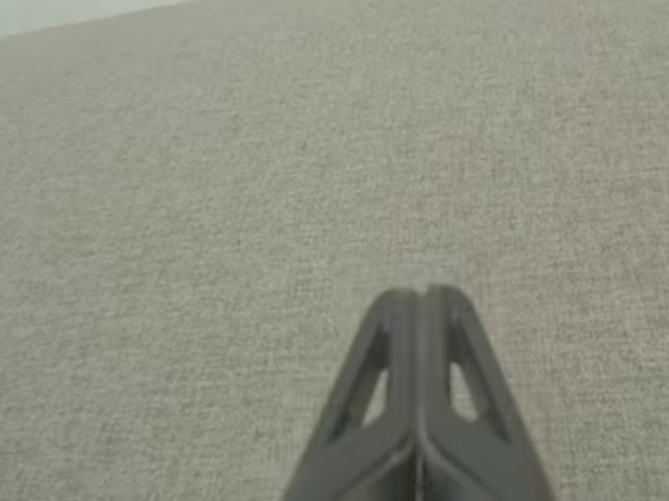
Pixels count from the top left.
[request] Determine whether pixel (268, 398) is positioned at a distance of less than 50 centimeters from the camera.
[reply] yes
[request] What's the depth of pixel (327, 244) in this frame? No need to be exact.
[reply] ~24 centimeters
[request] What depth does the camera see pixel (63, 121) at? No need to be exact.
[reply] ~35 centimeters
